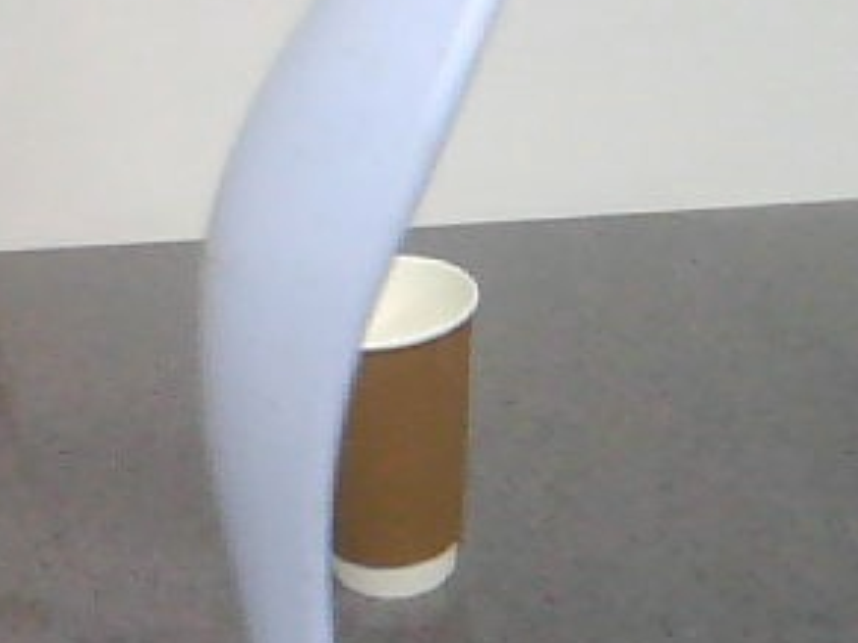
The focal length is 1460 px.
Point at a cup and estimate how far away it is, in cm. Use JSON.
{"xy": [402, 432], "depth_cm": 59.1}
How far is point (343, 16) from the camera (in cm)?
10.7
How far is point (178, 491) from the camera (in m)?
0.740
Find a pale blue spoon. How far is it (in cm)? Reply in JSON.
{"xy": [334, 266], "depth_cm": 9.9}
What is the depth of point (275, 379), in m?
0.102
